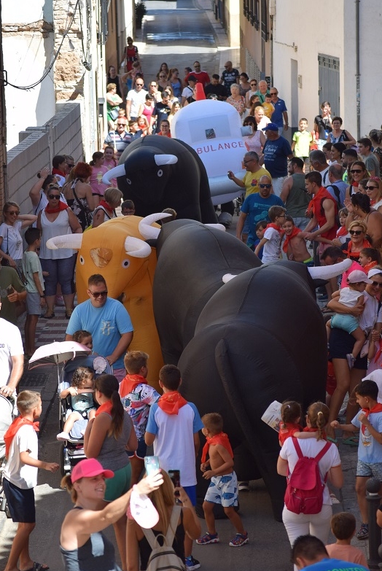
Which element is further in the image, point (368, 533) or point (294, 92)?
point (294, 92)

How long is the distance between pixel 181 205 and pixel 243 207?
2.62ft

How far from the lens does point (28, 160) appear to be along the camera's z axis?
3112 centimetres

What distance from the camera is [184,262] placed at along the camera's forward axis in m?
18.4

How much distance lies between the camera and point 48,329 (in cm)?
2502

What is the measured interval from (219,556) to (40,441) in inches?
177

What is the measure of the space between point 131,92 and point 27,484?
112 ft

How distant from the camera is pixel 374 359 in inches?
697

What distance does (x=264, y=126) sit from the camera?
39456 millimetres

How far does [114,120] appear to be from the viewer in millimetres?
49940

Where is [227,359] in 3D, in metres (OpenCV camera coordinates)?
(0.25, 0.50, 14.31)

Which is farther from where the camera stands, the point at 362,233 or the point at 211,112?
the point at 211,112

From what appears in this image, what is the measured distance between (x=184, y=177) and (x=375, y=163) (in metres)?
2.39

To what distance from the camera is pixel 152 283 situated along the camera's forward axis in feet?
65.8

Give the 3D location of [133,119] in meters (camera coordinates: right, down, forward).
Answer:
(-1.27, -3.69, 47.16)

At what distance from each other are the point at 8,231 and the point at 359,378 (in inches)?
257

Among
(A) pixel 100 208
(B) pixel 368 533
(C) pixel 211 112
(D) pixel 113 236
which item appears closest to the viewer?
(B) pixel 368 533

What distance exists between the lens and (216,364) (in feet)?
47.5

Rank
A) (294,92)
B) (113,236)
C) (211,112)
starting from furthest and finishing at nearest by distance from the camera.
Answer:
1. (294,92)
2. (211,112)
3. (113,236)

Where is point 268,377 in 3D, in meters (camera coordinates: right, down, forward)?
(0.53, 0.63, 14.42)

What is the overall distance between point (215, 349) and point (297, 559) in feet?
17.5

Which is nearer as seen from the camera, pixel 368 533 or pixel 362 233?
pixel 368 533

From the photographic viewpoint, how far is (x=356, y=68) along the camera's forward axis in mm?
39947
